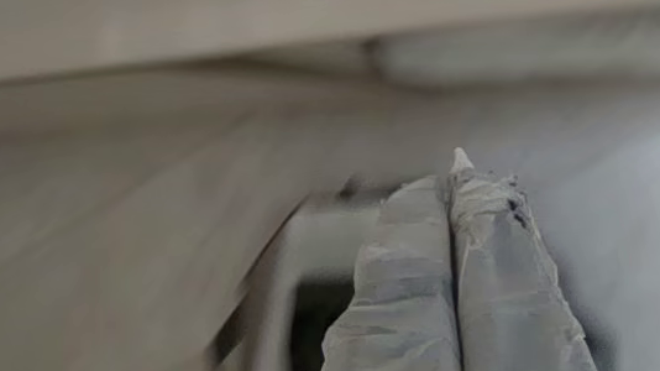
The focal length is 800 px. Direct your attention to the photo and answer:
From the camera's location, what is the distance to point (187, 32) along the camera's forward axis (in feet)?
1.293

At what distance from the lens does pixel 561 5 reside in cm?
33.4

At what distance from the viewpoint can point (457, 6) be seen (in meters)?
0.349

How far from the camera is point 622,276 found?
117.0cm

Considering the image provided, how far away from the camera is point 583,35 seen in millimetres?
331

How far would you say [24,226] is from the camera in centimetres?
148.4

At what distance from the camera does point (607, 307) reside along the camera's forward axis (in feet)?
3.878

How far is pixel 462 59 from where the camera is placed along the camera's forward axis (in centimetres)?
35.0
